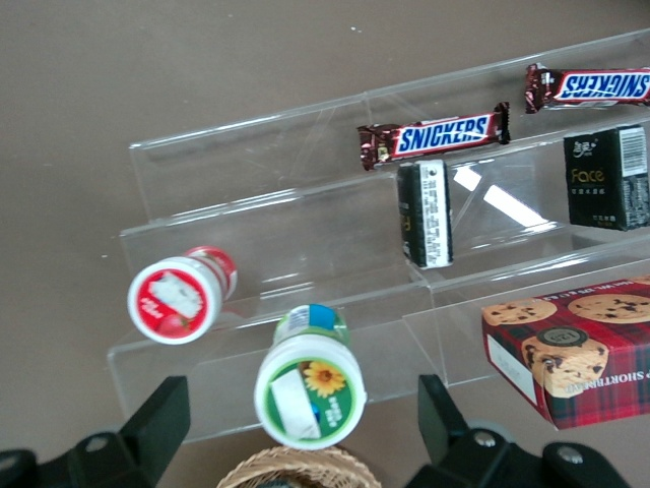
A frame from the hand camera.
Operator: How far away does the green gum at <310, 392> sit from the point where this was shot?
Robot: Roughly 7.4 in.
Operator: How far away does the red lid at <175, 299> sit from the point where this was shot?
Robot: Roughly 9.6 in.
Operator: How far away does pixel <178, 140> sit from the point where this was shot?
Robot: Roughly 15.6 in.
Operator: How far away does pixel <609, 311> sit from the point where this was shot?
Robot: Roughly 8.9 in.
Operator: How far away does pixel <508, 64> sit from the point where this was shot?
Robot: Roughly 15.7 in.
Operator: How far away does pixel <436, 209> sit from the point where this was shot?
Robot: Roughly 10.8 in.
